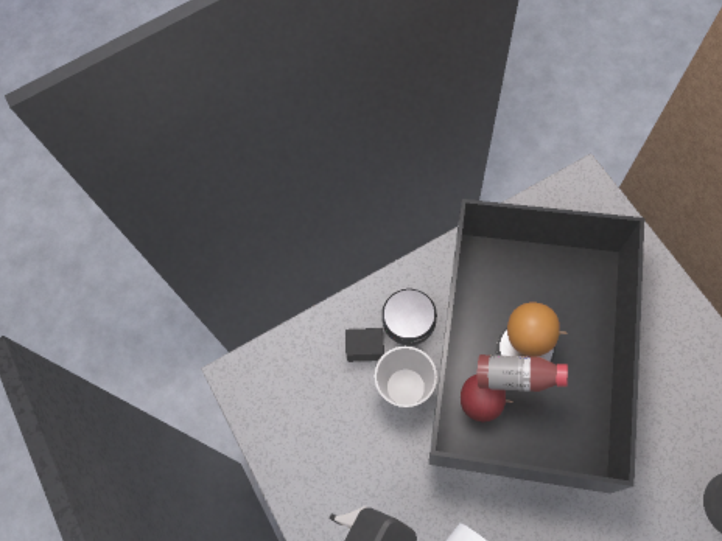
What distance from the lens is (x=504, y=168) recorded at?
2226 mm

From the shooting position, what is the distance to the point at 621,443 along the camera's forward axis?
102.8 centimetres

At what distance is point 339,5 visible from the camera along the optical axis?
1036 mm

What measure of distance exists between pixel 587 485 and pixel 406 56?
0.712 meters

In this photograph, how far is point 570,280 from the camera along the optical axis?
1189mm

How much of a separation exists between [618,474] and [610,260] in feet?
1.131

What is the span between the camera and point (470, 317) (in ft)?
3.862

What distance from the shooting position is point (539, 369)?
1014mm

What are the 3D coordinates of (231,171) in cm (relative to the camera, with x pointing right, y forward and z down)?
(-21.6, 123.6, -16.4)

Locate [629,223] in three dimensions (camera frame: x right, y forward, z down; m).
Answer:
(0.388, 1.103, -0.068)

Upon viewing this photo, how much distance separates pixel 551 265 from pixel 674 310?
194mm

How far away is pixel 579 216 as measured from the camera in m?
1.108

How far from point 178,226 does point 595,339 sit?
714mm

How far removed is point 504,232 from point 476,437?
0.325 meters

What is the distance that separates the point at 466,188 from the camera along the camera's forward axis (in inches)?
72.24

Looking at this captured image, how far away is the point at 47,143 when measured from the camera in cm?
95.7

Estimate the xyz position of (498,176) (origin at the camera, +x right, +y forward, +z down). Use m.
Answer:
(0.402, 2.218, -0.275)

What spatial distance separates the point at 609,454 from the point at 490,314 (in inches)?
10.48
